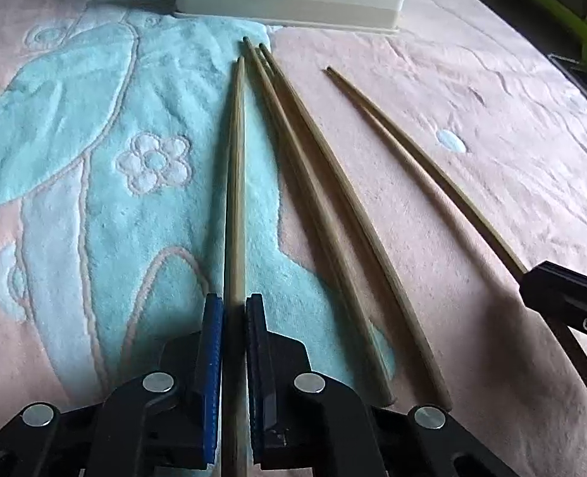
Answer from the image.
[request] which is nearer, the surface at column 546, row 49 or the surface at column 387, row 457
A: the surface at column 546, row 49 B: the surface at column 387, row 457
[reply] B: the surface at column 387, row 457
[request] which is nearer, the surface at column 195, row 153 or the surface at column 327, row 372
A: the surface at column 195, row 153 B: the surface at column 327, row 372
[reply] B: the surface at column 327, row 372
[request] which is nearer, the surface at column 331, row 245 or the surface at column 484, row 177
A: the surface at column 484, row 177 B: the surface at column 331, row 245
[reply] B: the surface at column 331, row 245
